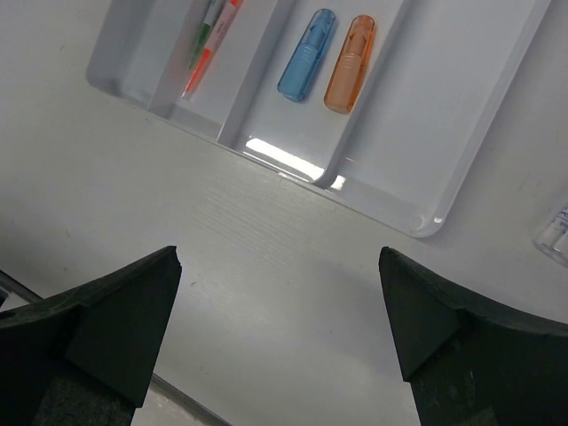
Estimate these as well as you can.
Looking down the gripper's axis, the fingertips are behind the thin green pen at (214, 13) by 284 mm.
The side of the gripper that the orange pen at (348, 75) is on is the right.
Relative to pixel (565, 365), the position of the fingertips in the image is higher.
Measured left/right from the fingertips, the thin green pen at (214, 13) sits 72 mm to the left.
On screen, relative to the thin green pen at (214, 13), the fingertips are lower.
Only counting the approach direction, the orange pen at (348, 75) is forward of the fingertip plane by 203 mm.
